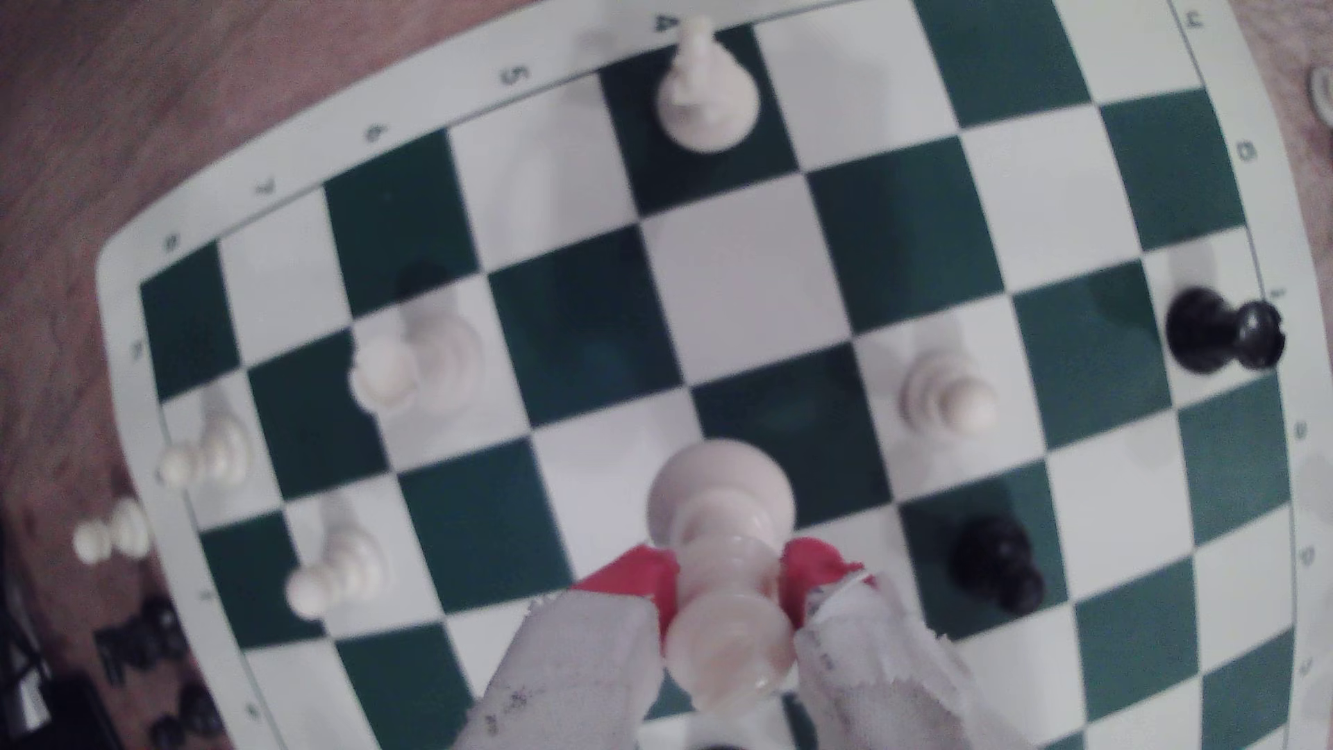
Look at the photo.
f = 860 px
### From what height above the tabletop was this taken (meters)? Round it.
The camera is at 0.19 metres.

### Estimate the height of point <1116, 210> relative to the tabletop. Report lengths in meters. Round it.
Its height is 0.00 metres.

